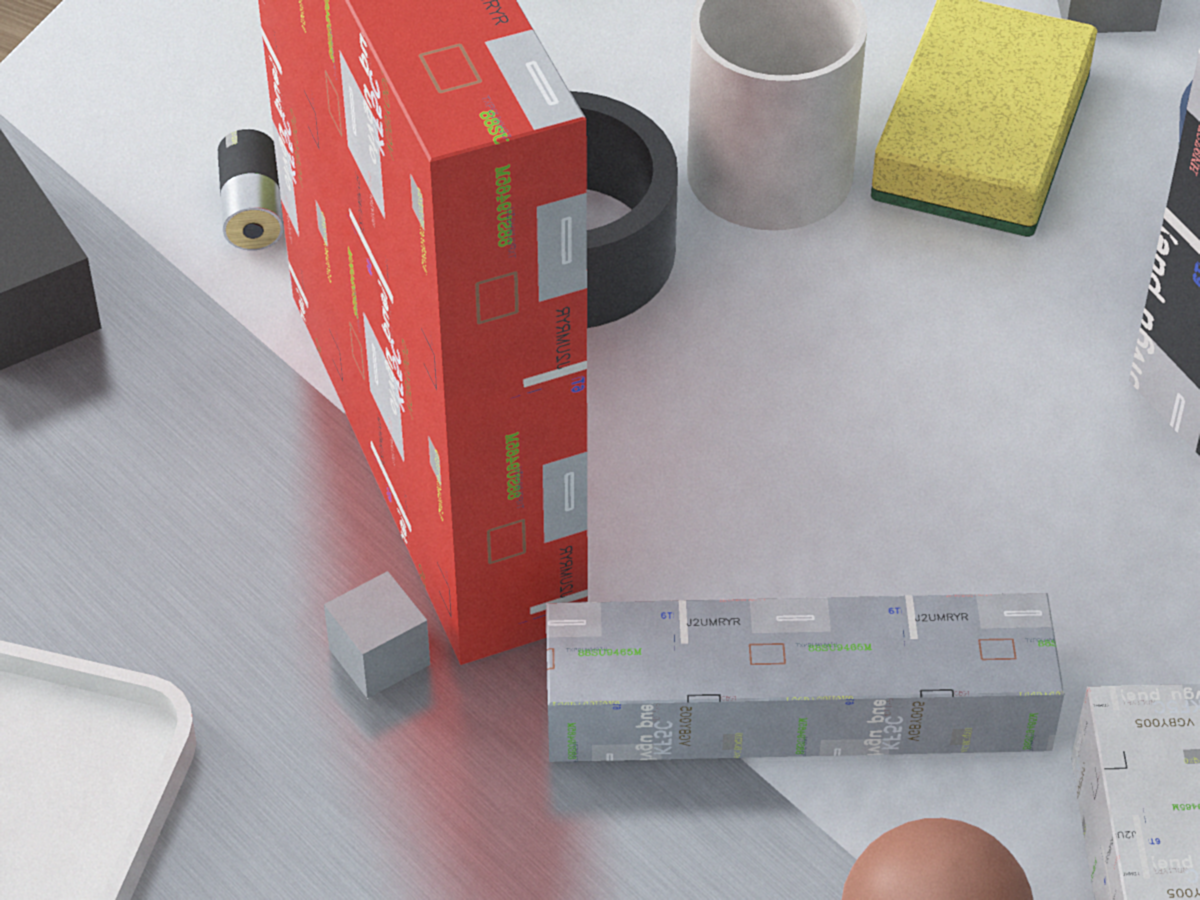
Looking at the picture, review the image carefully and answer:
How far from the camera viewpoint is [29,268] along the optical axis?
116.0 centimetres

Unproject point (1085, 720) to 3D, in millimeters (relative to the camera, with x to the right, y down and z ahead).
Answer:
(175, 98, 1024)

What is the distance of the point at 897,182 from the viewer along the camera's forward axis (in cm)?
123.3

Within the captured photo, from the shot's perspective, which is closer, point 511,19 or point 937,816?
point 511,19

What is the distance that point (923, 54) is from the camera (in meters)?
1.266

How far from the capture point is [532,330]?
0.957 metres

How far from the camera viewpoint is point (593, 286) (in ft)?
3.868

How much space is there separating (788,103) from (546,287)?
0.883 ft

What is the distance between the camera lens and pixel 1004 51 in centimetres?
126.7

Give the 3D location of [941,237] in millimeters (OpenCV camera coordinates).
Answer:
(148, -92, 1233)

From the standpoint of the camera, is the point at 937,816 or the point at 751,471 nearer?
the point at 937,816

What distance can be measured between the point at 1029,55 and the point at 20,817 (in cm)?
55.8

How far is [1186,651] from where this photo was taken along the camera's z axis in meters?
1.088

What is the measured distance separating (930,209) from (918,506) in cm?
16.6

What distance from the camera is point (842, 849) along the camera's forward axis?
3.376 ft

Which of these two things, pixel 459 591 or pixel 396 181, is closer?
pixel 396 181

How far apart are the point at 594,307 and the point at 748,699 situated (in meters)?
0.228

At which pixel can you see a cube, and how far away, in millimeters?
[377,634], 1057 millimeters
